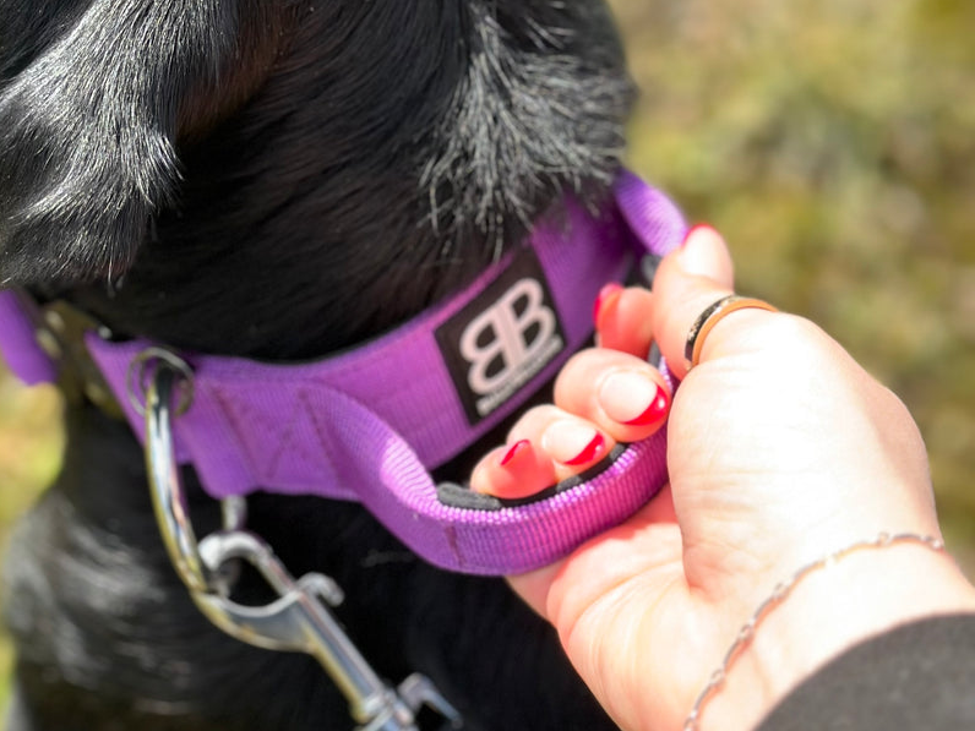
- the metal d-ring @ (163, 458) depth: 459 mm
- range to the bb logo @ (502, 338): 465 mm
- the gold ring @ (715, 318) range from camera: 441 mm
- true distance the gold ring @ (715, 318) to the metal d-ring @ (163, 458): 118 mm
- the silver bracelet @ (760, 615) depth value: 400 mm
